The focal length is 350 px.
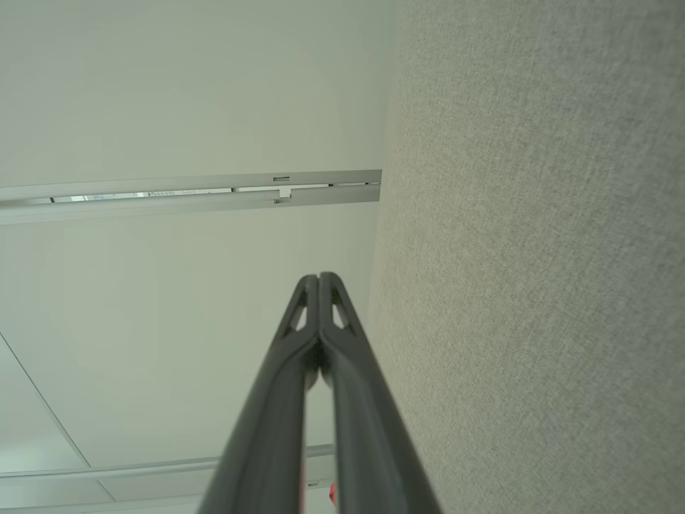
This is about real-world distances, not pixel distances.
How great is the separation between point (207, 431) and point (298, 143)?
974 millimetres

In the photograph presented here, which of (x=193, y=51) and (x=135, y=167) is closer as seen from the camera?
(x=193, y=51)

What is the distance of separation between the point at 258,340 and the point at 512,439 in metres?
0.83

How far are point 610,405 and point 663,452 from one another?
0.074 feet

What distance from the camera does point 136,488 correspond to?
1.18 metres

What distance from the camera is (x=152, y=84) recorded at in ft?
2.03

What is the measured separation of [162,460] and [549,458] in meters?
1.41

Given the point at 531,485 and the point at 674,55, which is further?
the point at 531,485

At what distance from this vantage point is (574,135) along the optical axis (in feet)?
0.54

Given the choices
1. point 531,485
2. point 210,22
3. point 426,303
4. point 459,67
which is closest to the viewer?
point 531,485

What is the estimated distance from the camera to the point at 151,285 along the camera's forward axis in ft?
2.70

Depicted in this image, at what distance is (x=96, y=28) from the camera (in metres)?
0.56

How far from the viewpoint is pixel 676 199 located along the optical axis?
125mm

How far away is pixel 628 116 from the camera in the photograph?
139 mm

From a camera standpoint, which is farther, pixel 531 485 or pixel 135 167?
pixel 135 167

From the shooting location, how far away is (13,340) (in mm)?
820

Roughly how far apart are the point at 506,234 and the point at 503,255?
0.040 feet

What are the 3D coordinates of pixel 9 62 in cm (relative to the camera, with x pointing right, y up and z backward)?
(-60.0, 35.4, -55.1)

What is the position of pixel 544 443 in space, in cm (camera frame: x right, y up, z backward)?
(10.3, -9.6, -18.8)

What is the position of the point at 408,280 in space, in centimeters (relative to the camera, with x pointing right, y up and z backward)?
(6.5, -2.4, -35.9)

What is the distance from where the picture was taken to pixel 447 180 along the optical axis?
27.6cm

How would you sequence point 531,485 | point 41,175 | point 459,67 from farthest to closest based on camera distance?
point 41,175 > point 459,67 > point 531,485

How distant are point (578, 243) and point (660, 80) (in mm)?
67
